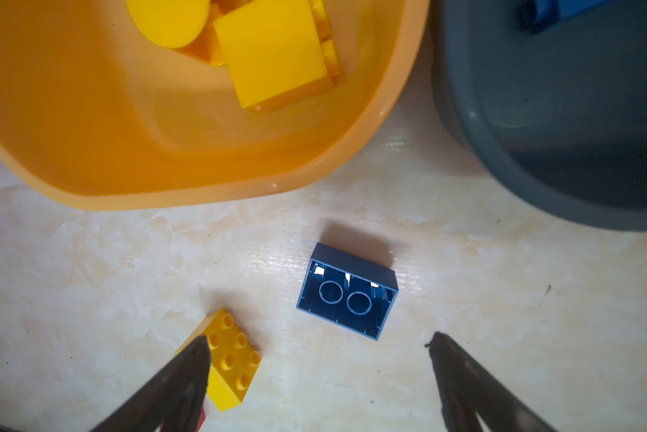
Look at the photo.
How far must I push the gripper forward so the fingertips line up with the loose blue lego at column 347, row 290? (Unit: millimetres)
42 millimetres from the fingertips.

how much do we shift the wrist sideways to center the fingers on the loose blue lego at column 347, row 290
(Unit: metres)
For the loose blue lego at column 347, row 290: 0.017 metres to the right.

